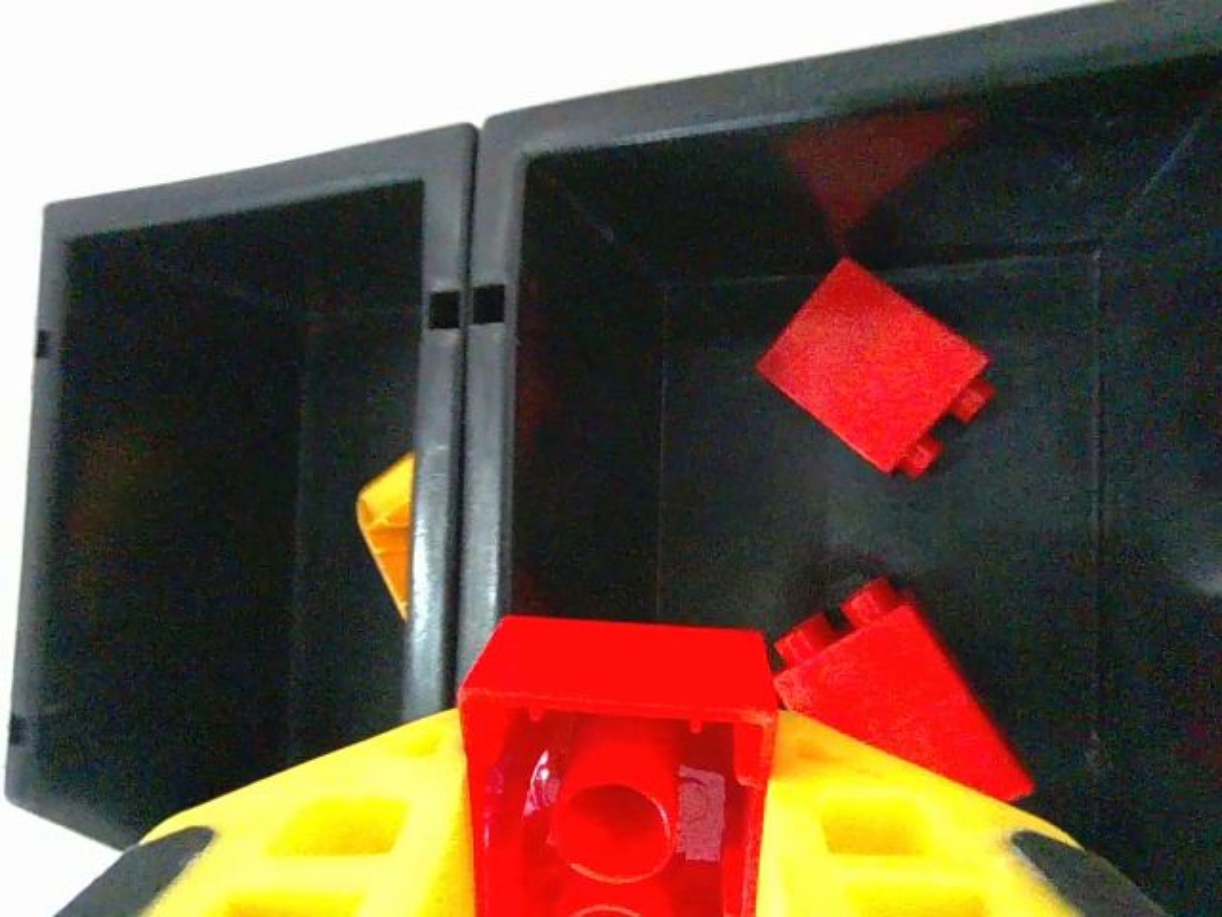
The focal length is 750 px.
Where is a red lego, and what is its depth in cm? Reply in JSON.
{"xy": [617, 740], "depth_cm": 7.7}
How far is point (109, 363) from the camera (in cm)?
18.4
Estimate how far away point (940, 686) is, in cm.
13.9
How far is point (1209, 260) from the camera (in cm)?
10.9
